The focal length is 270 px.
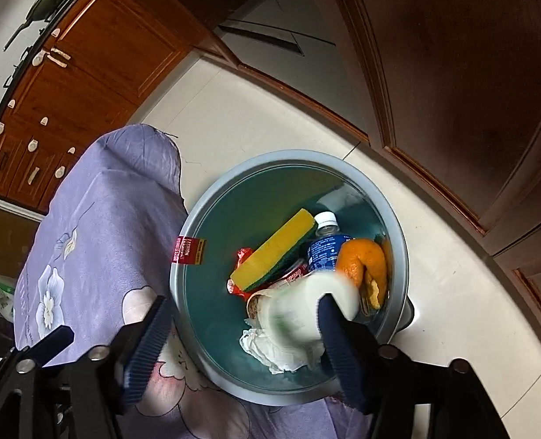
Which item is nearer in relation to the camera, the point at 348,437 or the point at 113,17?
the point at 348,437

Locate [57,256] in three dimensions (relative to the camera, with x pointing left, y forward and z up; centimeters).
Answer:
(34.1, 33.4, -5.6)

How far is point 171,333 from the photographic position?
0.704 ft

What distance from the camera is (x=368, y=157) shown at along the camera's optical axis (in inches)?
26.54

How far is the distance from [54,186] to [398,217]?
1607 millimetres

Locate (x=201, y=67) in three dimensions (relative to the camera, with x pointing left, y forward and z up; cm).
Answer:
(34.0, 120.8, 79.5)

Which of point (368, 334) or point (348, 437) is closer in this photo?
point (368, 334)

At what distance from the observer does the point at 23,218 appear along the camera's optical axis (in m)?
1.057

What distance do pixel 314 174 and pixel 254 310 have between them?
17.2 cm

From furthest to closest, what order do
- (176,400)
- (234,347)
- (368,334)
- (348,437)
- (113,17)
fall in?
1. (113,17)
2. (234,347)
3. (348,437)
4. (176,400)
5. (368,334)

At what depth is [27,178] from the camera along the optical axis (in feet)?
3.269

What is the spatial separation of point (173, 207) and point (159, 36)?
45.14 inches

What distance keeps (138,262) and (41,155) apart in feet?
4.358

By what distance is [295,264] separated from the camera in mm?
327

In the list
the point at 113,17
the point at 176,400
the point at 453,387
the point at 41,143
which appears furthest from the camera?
the point at 41,143

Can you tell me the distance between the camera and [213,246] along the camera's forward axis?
0.318 metres

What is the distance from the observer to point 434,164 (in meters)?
0.399

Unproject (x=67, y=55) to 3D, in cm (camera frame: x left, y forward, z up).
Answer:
(87.4, 77.6, 76.0)

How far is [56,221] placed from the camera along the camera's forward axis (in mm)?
381

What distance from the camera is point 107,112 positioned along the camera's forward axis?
111.4 centimetres

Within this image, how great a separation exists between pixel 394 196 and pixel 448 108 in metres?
0.379

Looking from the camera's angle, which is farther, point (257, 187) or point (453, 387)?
point (257, 187)

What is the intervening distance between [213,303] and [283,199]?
0.152m
